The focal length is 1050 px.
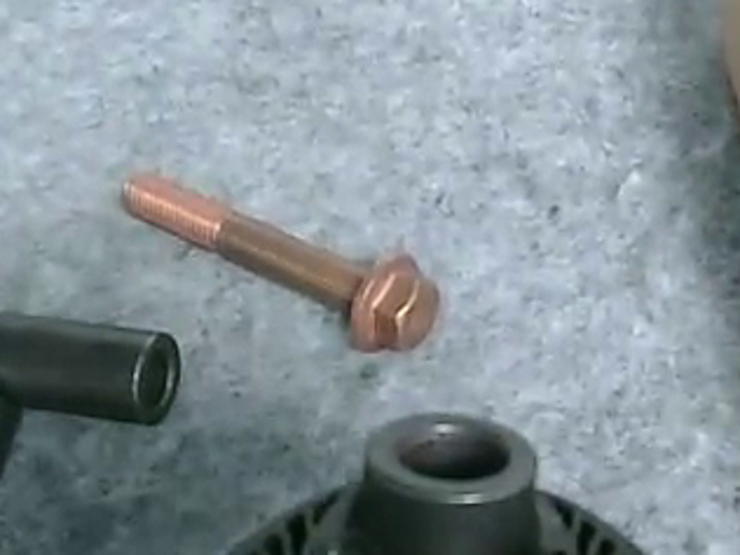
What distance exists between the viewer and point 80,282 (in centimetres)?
22.7

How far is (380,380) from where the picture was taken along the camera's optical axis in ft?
0.669

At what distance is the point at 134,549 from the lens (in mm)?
193

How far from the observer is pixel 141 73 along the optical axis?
0.843ft

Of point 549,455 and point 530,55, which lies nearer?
point 549,455

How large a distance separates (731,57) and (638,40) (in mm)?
28

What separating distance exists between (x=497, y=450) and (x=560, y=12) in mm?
159

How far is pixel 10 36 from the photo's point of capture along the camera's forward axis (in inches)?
10.61

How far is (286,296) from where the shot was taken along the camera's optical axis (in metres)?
0.217

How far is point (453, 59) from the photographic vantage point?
24.6 centimetres

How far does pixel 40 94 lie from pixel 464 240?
10.8cm

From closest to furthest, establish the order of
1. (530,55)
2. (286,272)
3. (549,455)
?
(549,455)
(286,272)
(530,55)

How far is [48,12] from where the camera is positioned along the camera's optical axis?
272 millimetres

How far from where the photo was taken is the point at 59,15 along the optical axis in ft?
0.890

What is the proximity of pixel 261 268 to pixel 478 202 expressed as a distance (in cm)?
4.7

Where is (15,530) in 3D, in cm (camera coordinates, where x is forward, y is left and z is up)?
(19.9, 6.3, -4.6)

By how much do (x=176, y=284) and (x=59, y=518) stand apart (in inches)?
2.03

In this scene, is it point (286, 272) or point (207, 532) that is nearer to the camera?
point (207, 532)

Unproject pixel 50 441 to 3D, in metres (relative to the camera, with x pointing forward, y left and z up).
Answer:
(0.208, 0.060, -0.031)

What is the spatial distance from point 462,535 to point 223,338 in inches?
4.59

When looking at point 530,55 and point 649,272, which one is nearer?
point 649,272

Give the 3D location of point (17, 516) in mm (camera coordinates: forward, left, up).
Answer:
(200, 63, -44)

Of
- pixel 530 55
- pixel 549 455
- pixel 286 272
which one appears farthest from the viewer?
pixel 530 55
